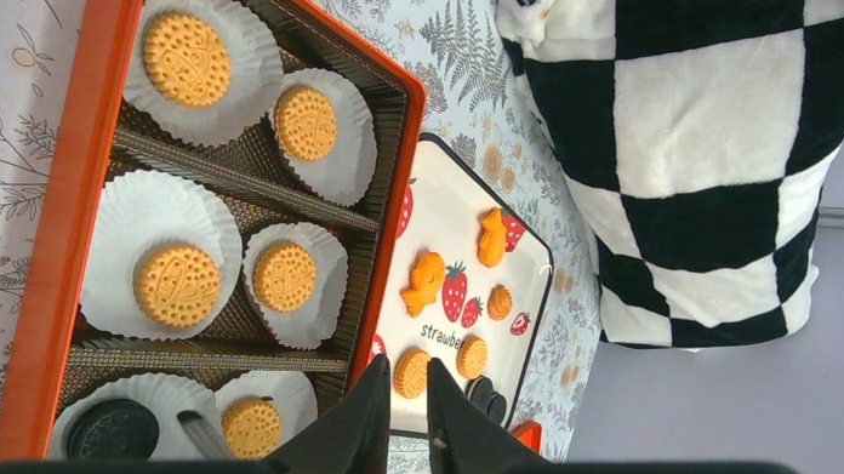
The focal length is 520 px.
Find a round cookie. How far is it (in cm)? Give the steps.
Pixel: (184, 49)
Endpoints: (144, 60), (229, 60)
Span in pixels = 229 − 144 = 85 px
Real span ≈ 4.6 cm
Distance from the camera = focal length × real span ÷ span in pixels = 520 × 4.6 ÷ 85 = 28.1 cm
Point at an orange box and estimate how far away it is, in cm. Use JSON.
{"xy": [317, 39], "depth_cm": 32.3}
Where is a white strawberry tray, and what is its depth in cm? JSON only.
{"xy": [448, 199], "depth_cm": 51.4}
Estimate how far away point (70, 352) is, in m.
0.23
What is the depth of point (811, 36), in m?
0.43
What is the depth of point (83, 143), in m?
0.23
